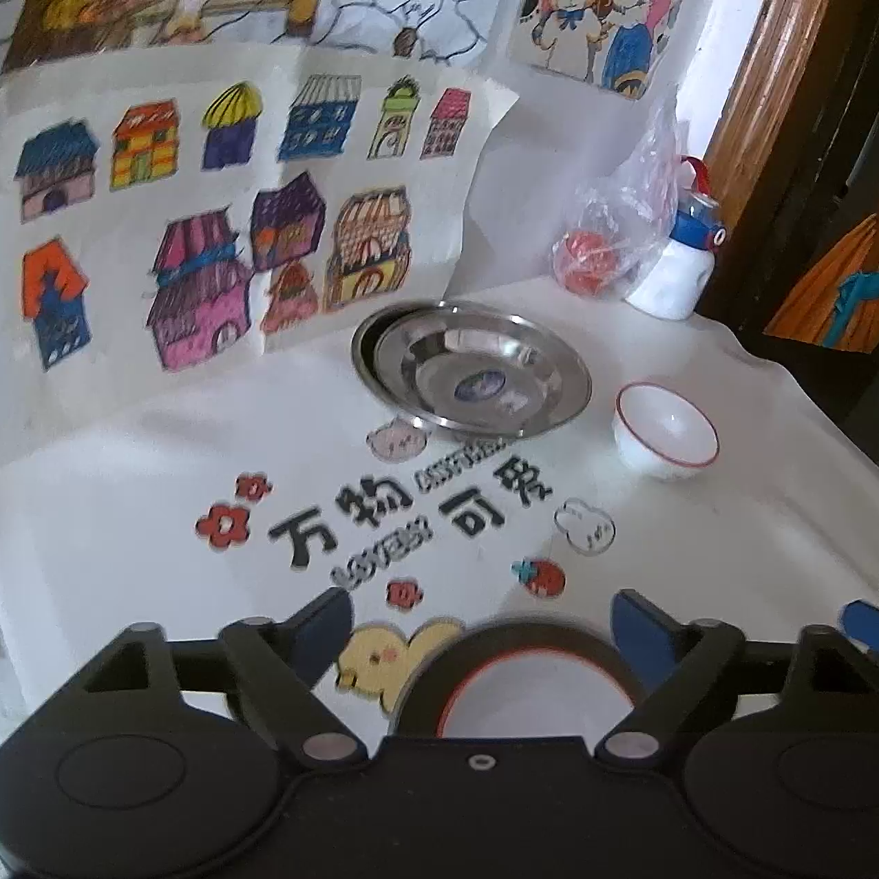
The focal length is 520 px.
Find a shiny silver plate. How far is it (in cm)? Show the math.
Pixel: (462, 367)
Endpoints: (373, 345), (589, 398)
Size in pixels = sqrt((589 - 373)^2 + (398 - 345)^2) = 222 px
Physical size: about 16.1 cm
Depth = focal length * physical size / size in pixels = 520 * 16.1 / 222 = 37.7 cm
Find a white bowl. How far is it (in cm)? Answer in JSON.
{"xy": [661, 427], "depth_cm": 39.9}
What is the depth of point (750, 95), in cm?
44.3
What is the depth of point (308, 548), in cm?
26.9
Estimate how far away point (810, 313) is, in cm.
88.6
